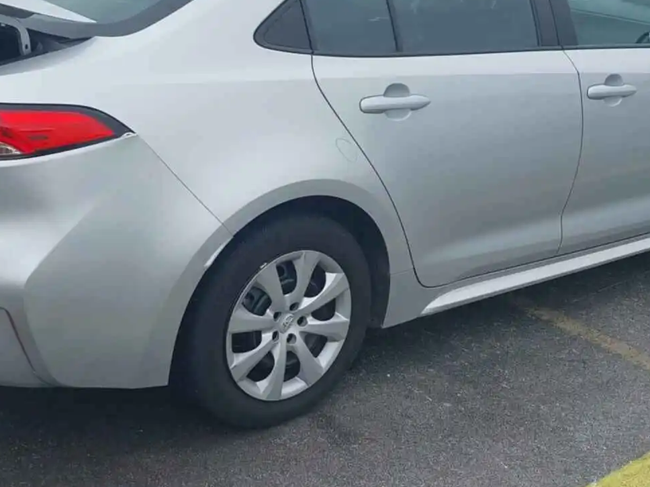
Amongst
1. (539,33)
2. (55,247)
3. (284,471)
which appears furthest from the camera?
(539,33)

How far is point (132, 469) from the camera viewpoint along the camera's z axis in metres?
3.10

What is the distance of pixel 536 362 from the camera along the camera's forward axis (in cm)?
393

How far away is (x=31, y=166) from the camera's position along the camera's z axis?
2.62 meters

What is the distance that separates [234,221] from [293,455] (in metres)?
0.79

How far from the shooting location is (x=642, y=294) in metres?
4.64

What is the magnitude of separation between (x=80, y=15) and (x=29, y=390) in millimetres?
1254

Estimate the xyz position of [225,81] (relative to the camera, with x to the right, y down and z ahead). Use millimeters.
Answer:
(-277, -452, 2923)

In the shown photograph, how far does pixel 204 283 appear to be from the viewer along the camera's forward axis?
9.70ft

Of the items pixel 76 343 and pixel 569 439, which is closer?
pixel 76 343

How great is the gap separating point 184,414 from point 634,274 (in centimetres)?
239

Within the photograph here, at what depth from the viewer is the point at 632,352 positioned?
4.07 meters

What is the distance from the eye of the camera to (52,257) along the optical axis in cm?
266

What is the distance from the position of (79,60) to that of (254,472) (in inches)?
51.0

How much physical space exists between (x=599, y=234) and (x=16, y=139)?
239 centimetres

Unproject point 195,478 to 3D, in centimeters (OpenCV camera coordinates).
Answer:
(-38, 68, 308)

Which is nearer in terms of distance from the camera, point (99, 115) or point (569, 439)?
point (99, 115)

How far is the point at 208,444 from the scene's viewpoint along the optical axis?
3.25m

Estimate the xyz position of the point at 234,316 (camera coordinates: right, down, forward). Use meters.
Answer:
(-0.26, 0.21, 3.04)

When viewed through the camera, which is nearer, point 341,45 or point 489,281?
point 341,45

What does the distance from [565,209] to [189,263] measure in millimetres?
1668

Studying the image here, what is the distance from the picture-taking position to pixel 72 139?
2.66 metres

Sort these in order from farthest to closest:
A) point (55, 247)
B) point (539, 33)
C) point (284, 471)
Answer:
point (539, 33) > point (284, 471) > point (55, 247)
